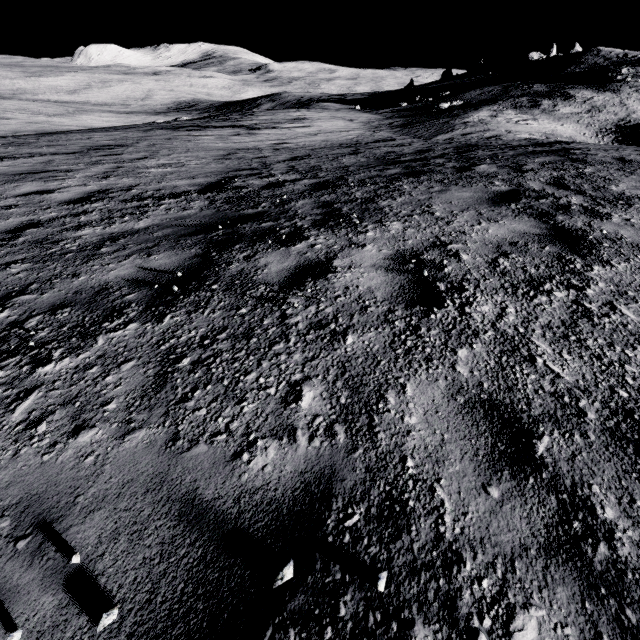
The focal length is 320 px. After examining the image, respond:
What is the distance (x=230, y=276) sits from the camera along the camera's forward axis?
9.80ft

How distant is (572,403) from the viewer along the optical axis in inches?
68.8

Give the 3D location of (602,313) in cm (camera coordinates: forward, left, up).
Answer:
(244, -215, 5)

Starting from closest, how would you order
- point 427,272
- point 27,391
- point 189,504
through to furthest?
point 189,504
point 27,391
point 427,272

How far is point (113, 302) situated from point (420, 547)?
9.14 feet

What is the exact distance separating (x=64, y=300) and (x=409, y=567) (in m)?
3.18

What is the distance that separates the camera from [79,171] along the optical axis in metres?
7.07

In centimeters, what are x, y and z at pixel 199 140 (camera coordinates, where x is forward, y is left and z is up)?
(1214, 457, 681)

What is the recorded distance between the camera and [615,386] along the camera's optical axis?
1.85m

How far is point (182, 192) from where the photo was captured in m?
5.86

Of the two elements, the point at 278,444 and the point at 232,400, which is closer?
the point at 278,444

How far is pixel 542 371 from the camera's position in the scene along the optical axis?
1.94 m

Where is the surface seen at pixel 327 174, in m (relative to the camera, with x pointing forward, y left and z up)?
(7.25, -0.17, 3.30)

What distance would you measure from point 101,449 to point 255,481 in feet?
2.68

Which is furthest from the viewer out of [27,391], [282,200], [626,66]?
[626,66]

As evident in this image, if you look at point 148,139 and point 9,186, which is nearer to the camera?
point 9,186

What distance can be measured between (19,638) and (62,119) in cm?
7075

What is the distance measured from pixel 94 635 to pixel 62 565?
0.30 metres

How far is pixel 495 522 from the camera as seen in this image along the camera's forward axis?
1.29 metres

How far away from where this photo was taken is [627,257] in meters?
3.23

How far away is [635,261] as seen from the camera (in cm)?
316

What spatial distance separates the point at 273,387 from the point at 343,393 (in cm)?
41
